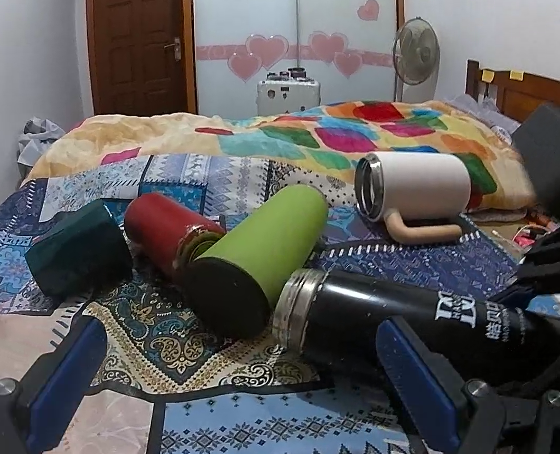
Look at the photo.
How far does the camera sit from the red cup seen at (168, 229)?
~10.0 inches.
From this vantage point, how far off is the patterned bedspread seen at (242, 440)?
~5.5 inches.
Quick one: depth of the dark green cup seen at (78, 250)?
~9.1 inches.
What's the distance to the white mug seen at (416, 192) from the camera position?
~13.6 inches.
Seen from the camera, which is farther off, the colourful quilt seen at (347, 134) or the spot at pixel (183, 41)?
The spot at pixel (183, 41).
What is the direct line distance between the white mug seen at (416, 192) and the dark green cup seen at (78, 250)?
~13.7 inches.
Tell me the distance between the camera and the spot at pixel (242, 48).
~75.8 inches.
